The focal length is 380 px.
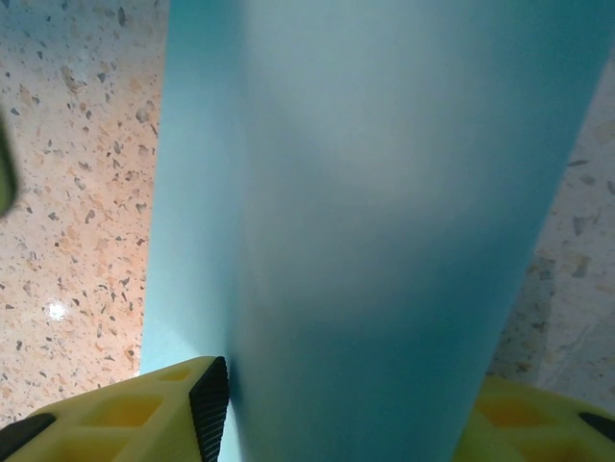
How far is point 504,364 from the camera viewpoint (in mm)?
82

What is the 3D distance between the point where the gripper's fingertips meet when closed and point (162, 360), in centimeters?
4.8

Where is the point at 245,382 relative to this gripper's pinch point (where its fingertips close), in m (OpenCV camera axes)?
(-0.018, 0.003, 0.003)

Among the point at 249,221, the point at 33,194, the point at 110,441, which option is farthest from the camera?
the point at 33,194

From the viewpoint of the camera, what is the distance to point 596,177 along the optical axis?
0.069 meters

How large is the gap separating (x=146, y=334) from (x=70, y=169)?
5.1cm

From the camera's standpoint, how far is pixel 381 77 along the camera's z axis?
7.0cm

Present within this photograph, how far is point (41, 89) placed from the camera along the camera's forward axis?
9.8 centimetres

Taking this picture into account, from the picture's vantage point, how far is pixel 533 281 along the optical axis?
76mm

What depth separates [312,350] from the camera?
82mm

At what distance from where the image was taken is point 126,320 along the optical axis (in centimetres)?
11.1

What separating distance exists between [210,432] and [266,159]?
0.199ft

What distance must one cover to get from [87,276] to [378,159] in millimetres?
92

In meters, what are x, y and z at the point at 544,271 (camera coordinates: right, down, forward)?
(0.047, 0.007, 0.075)

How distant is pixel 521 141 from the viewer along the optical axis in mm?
67

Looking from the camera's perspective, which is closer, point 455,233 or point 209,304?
point 455,233

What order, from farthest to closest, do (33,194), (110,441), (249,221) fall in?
(33,194) → (249,221) → (110,441)

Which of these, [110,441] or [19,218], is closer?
[110,441]

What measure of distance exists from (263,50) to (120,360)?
0.325 ft

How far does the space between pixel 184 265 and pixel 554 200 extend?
0.085 meters

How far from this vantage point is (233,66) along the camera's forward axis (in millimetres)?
81

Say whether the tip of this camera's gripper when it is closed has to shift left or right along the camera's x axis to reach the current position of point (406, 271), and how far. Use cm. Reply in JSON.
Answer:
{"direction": "right", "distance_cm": 1.8}

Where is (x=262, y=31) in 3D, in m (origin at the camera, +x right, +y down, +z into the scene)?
(-0.009, -0.041, 0.076)

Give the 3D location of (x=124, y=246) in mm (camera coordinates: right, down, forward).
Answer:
(-51, 3, 104)

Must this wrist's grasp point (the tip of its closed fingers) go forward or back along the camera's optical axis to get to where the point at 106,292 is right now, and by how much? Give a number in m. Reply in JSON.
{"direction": "forward", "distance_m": 0.017}

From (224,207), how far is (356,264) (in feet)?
0.114

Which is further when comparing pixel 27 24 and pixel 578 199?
pixel 27 24
